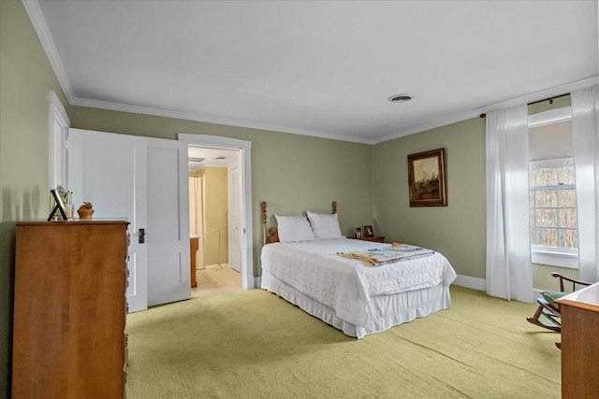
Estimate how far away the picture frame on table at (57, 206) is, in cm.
170.9
